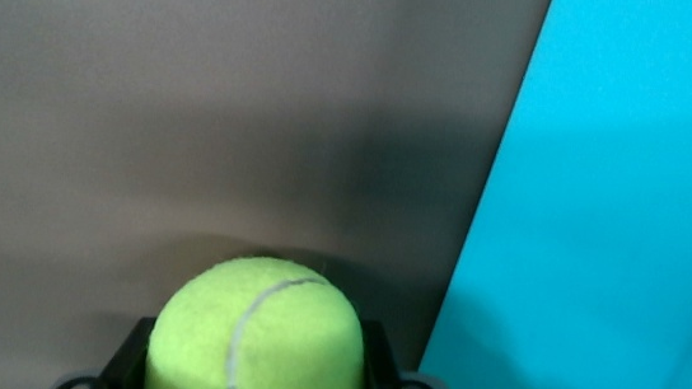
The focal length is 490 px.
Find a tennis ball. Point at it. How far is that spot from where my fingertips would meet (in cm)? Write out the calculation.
Where the fingertips would meet: pixel (263, 343), depth ≈ 16.4 cm
Tennis ball: pixel (255, 366), depth ≈ 11.9 cm
Forward = object depth − fingertip depth = 11.9 − 16.4 = -4.5 cm
Right of the fingertips ≈ 0.1 cm
Down from the fingertips ≈ -1.1 cm
Total distance = √(forward² + right² + down²) = √((-4.5)² + 0.1² + (-1.1)²) = 4.6 cm
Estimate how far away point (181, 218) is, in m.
0.157
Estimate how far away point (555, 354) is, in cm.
12.4
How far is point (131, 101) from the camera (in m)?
0.143
